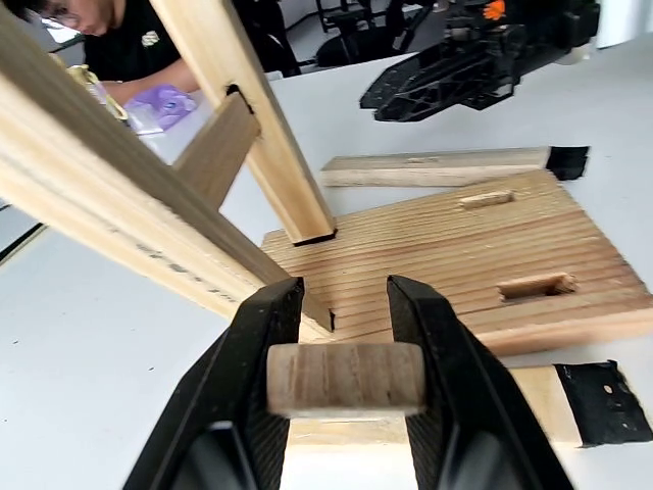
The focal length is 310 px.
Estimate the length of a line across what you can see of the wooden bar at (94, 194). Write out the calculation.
True span: about 3.7 cm
Edge pixels: (62, 230), (142, 144)
Span in the image = sqrt((142 - 62)^2 + (230 - 144)^2) = 117 px
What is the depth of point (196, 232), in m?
0.10
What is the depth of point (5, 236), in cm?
47.4
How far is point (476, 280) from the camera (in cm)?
18.1
